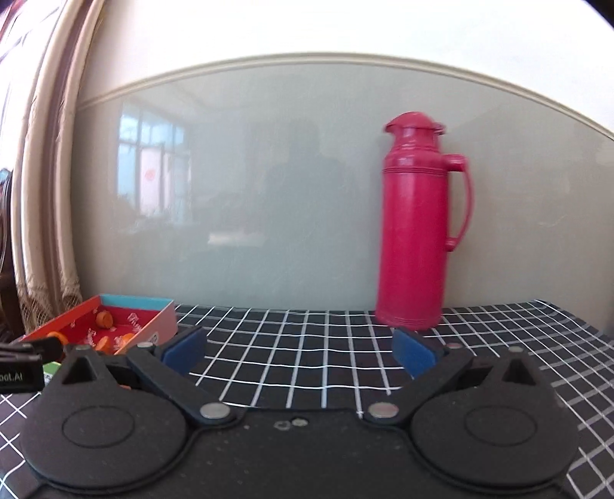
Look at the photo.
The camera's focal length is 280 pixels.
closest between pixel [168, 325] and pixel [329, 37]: pixel [168, 325]
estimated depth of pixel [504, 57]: 448 millimeters
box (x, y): [154, 326]
